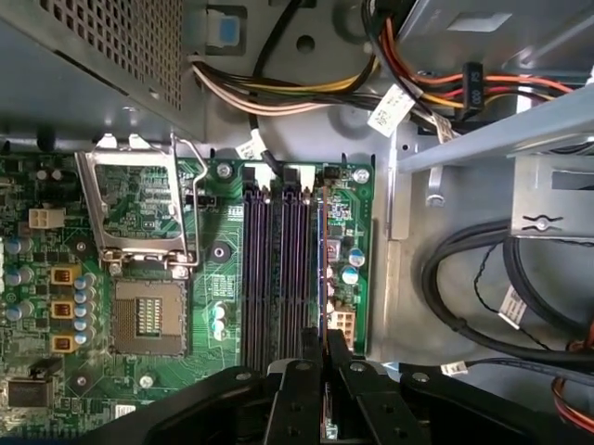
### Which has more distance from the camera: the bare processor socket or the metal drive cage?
The bare processor socket

